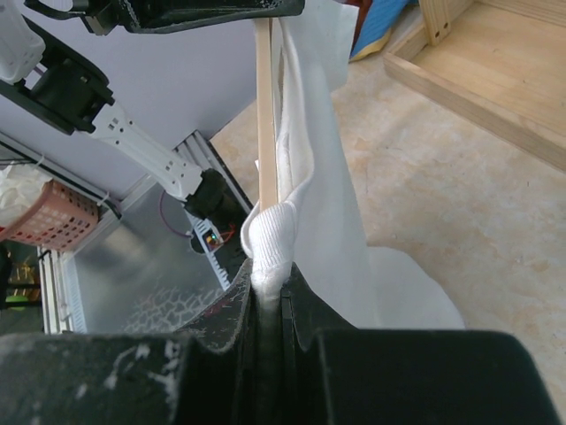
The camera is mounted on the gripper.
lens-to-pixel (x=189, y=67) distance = 80 centimeters
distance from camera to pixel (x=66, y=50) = 42 centimeters
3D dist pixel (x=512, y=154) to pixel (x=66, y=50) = 64 centimeters
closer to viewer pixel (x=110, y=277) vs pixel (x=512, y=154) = pixel (x=512, y=154)
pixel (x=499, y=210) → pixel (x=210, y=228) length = 53 centimeters
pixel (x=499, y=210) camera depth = 51 centimeters
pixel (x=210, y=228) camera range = 74 centimeters
